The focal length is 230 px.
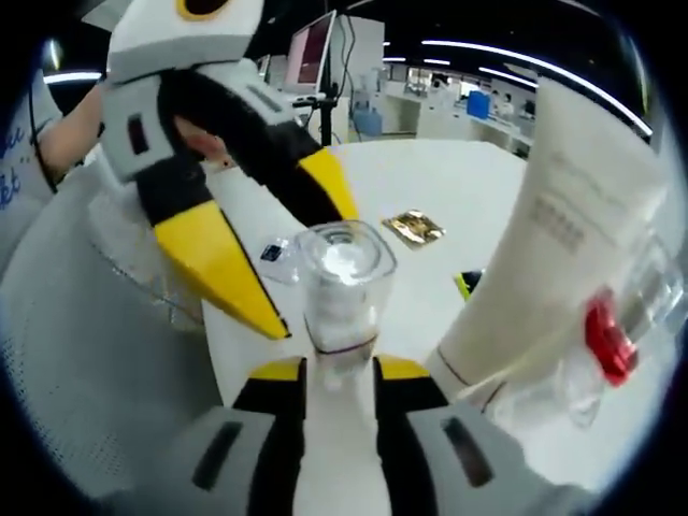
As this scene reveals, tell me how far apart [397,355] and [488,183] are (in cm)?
45.7

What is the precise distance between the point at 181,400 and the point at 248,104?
0.691 ft

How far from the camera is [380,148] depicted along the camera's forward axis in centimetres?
51.7

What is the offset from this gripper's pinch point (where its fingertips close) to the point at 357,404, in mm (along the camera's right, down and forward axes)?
(0, 48, 5)

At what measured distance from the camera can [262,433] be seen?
44 mm

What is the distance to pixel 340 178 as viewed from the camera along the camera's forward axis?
0.09m

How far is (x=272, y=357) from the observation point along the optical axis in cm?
15.6

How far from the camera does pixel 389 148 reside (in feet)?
1.72

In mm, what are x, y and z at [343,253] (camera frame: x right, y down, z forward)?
(1, -1, 70)

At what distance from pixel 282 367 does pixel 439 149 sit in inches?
26.33

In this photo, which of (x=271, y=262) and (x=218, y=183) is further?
(x=218, y=183)

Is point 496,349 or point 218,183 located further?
point 218,183

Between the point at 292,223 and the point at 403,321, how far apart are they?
181 mm

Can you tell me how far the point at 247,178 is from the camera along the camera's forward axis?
0.39 meters

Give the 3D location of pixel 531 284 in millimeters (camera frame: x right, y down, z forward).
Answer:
(72, 11, 63)

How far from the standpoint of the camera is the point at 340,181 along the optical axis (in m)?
0.09

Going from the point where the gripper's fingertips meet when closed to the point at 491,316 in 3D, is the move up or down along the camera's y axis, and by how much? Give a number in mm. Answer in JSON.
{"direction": "up", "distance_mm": 28}

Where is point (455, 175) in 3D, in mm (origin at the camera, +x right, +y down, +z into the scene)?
(246, -174, 422)

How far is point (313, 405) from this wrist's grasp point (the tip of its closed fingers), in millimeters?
58

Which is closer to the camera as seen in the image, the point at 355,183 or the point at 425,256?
the point at 425,256

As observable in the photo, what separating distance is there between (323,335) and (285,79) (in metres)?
0.84

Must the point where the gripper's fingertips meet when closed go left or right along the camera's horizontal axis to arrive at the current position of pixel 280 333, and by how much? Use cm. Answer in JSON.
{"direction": "left", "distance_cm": 3.0}

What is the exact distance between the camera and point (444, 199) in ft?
1.11

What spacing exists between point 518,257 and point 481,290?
1.22 inches

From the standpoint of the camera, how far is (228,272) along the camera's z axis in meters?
0.06

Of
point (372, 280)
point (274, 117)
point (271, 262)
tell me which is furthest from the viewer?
point (271, 262)

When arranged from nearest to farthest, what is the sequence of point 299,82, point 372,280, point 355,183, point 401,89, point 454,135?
point 372,280, point 355,183, point 299,82, point 454,135, point 401,89
